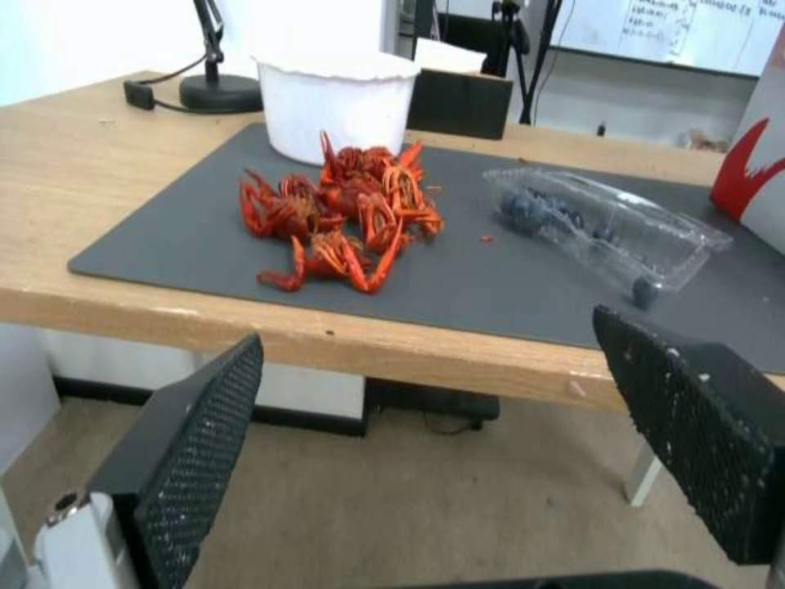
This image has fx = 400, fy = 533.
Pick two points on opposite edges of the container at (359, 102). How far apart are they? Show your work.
True span ≈ 18.8 cm
Opposite edges: (265, 110), (411, 99)
Span in pixels = √((411 - 265)² + (110 - 99)²) = 146 px
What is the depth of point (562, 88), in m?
2.663
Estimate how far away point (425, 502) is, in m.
1.096
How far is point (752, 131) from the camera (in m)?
0.497
